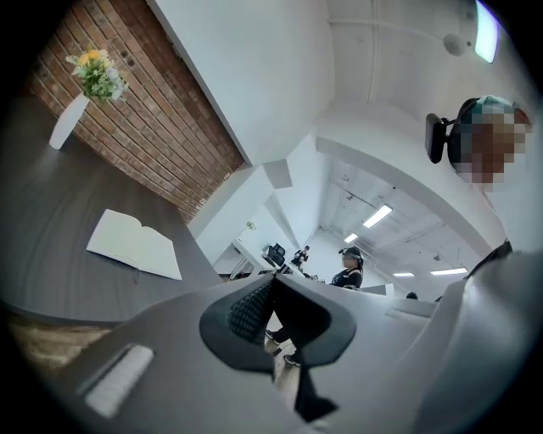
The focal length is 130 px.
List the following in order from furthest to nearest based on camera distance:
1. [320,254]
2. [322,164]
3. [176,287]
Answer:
[320,254]
[322,164]
[176,287]

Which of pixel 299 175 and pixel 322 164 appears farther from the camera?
pixel 322 164

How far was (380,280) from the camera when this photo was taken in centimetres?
409.6

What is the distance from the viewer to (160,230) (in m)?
0.43

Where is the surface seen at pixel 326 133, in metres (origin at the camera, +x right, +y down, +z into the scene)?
(0.536, -0.815, 1.114)

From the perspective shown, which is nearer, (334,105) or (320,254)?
(334,105)

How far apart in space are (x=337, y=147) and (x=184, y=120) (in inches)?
50.14

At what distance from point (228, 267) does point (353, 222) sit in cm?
385.7

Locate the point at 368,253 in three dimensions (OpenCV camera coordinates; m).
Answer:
(3.836, 1.578, 4.323)

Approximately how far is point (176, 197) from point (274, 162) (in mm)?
782

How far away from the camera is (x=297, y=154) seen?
103.9 centimetres

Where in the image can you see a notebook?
(134, 242)

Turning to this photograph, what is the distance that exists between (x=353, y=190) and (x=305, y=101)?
2386 millimetres

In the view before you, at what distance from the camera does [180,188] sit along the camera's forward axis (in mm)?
763

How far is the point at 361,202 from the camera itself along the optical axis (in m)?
2.81

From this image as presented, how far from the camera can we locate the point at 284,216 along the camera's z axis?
6.722 feet

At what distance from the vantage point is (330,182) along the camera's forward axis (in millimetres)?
3015

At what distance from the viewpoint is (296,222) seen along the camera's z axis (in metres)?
2.60
